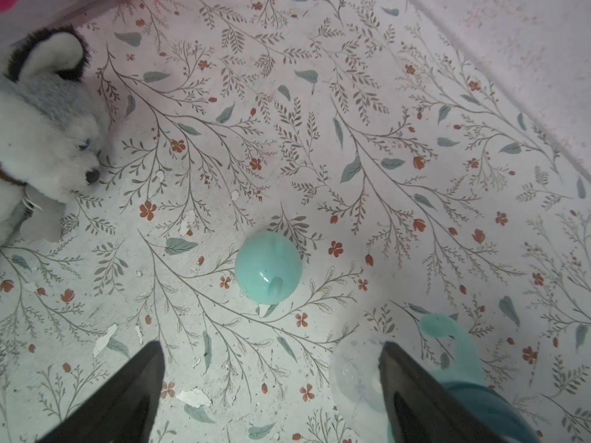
Depth comparison of the spot at (59,312) and the spot at (535,44): the farther is the spot at (535,44).
Between the spot at (224,105) and the spot at (123,421), the greater distance from the camera belongs to the spot at (224,105).
From where the picture was taken, the spot at (432,153) is about thirty-three centimetres away.
Measured in 3D, the distance from the spot at (224,105) to the spot at (123,421) is twenty-nine centimetres.
The z-distance from the camera to the spot at (449,31) is thirty-nine centimetres.
Straight-line distance, the spot at (535,44) to the spot at (212,213): forty-seven centimetres.
